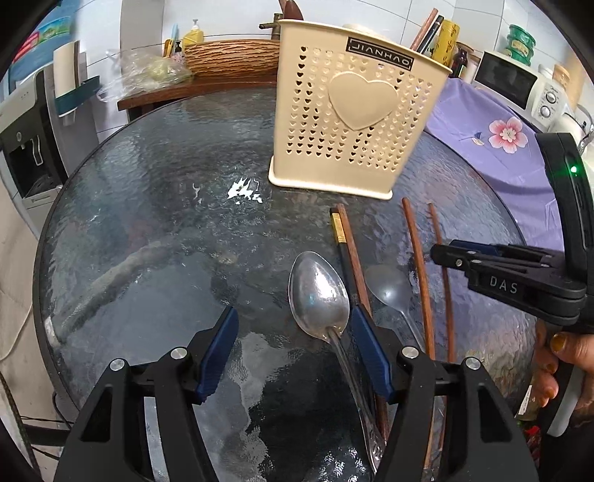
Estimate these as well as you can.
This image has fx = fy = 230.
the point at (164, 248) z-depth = 158 millimetres
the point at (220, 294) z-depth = 143 millimetres
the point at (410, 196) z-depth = 248 millimetres
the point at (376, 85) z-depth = 133 millimetres
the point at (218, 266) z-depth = 156 millimetres
